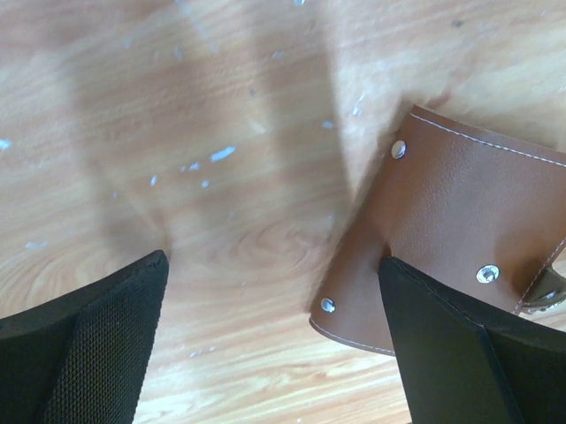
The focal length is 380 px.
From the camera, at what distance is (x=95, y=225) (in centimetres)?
14.1

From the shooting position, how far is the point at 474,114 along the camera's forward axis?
0.141 metres

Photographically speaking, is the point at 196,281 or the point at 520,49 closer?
the point at 520,49

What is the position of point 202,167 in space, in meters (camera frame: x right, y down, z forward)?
(-0.029, -0.016, 0.135)

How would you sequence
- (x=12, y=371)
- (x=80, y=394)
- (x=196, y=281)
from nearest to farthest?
1. (x=12, y=371)
2. (x=80, y=394)
3. (x=196, y=281)

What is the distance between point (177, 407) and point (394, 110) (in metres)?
0.184

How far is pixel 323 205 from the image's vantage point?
5.95 inches

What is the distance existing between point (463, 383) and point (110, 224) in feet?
0.406

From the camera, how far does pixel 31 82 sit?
113 mm

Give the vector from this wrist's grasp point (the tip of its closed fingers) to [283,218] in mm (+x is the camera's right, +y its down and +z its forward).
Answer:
(4, -17, 2)

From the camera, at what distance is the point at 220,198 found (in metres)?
0.143

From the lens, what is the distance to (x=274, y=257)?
0.161 metres

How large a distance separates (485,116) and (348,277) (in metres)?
0.080

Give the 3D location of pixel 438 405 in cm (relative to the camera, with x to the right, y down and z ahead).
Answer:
(4.0, 5.0, 9.7)

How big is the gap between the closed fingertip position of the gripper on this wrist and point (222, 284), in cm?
2.9

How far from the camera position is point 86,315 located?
0.086m

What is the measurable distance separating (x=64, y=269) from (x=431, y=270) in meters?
0.144

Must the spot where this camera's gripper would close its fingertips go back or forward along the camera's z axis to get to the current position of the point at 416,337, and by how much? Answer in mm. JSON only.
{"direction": "back", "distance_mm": 38}

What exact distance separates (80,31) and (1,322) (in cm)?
8.2

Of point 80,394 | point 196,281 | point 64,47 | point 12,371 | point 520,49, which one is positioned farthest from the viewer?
point 196,281

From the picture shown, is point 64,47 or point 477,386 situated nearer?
point 477,386

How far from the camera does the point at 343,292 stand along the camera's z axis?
0.159 m

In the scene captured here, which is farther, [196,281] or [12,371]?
[196,281]

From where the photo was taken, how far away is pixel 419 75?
5.14 inches

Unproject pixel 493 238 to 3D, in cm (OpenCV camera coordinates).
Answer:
(7.8, 1.0, 14.3)

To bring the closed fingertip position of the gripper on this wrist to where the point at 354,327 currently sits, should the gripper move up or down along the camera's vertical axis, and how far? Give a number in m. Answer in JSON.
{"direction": "down", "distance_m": 0.029}
